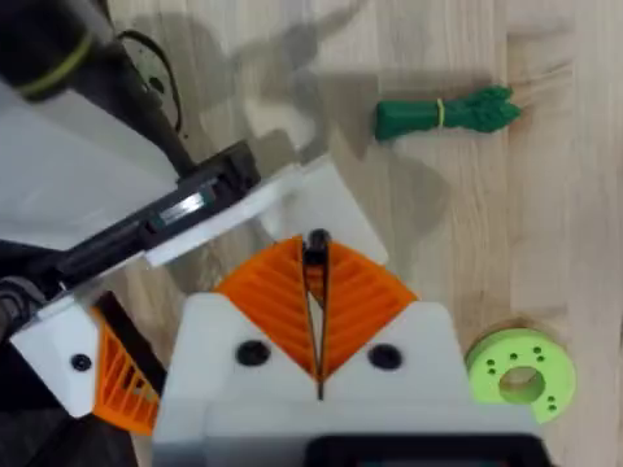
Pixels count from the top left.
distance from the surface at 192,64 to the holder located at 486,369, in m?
0.339 metres.

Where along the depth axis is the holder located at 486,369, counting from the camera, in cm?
39.5 centimetres.

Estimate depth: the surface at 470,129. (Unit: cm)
34.8 centimetres.

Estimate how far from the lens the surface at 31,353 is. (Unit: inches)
8.9 inches.

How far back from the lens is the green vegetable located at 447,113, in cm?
33.7 centimetres.

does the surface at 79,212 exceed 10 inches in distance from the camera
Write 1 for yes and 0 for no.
0

